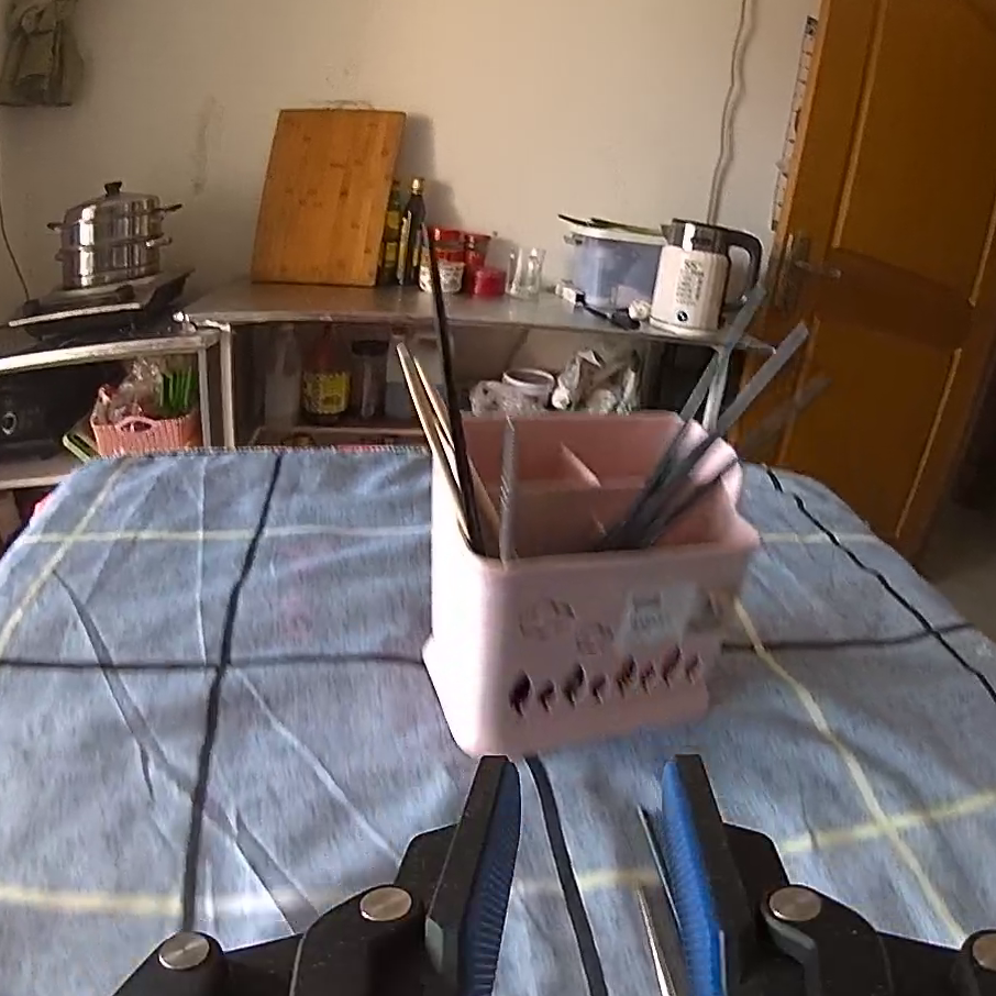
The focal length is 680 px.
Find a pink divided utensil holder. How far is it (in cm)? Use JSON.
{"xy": [552, 646], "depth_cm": 30.6}
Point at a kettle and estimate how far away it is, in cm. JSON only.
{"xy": [693, 259], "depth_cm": 120.9}
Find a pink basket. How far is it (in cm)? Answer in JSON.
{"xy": [131, 438], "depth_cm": 105.3}
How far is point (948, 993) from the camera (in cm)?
6.0
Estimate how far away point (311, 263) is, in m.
1.320
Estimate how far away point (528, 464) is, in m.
0.346
